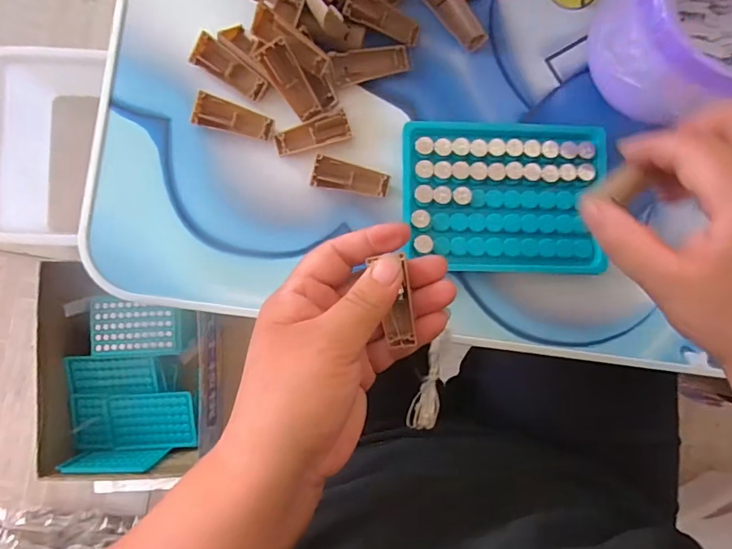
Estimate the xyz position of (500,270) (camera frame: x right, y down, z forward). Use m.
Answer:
(0.088, -0.003, 0.306)

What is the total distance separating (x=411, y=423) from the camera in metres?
0.261

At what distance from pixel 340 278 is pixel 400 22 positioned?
17.7 centimetres

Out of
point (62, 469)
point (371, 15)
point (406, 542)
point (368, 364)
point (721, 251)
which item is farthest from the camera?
point (62, 469)

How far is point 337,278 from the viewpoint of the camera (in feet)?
0.820

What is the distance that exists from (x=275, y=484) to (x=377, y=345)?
9.1 cm

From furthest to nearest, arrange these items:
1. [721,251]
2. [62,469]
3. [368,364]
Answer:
[62,469] > [368,364] > [721,251]

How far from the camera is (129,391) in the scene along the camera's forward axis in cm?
75.9

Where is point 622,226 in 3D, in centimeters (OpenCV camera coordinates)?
(12.3, -2.3, 22.5)

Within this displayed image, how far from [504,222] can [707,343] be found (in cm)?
13.1

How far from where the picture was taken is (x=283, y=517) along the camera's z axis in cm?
21.6

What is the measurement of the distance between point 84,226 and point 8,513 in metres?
0.750

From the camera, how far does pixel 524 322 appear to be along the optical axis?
0.315 m

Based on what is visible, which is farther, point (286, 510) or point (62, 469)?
point (62, 469)

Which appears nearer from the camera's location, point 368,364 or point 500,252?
point 368,364

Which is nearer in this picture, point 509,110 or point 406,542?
point 406,542

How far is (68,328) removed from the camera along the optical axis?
72.2cm

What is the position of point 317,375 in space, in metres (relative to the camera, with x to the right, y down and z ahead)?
(-0.021, 0.044, 0.208)

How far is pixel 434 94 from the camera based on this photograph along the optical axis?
31.8 centimetres

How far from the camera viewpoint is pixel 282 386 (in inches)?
8.02

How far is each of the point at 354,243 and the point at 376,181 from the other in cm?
7.0

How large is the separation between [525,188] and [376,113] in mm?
108

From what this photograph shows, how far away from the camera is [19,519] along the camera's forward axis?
77.4 cm
